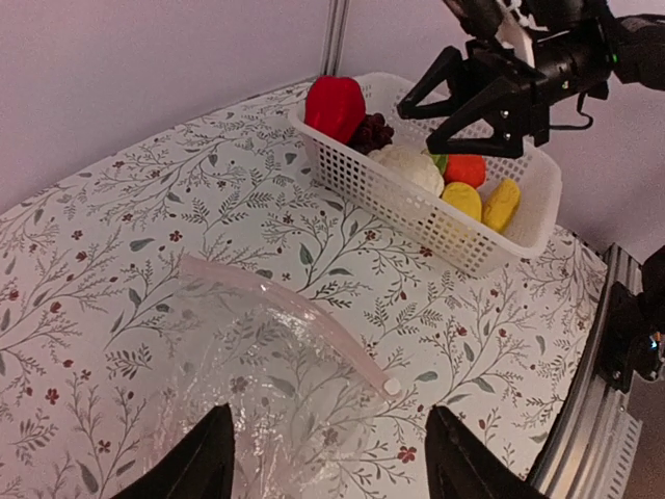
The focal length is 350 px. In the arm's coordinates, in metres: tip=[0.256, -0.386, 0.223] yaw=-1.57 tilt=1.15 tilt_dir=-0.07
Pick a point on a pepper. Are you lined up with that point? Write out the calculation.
Pepper: pixel (336, 101)
Spot straight below the gripper: (288, 470)
Error right in the picture ≈ 0.020 m
Error up in the picture ≈ 0.370 m
Picture right, in the arm's axes = (cos(yaw), sin(yaw)) = (cos(-1.57), sin(-1.57)) = (0.001, -1.000)
Picture up, in the arm's axes = (-sin(yaw), cos(yaw)) = (1.000, 0.001)
Move = error right * picture right + error up * picture up = 0.020 * (0.001, -1.000) + 0.370 * (1.000, 0.001) = (0.370, -0.020) m
New position = tip + move = (0.256, -0.386) + (0.370, -0.020) = (0.626, -0.406) m
Distance to move = sqrt(0.370^2 + (-0.020)^2) = 0.371 m
Lined up (within 0.02 m)? 0.371 >= 0.02, so no
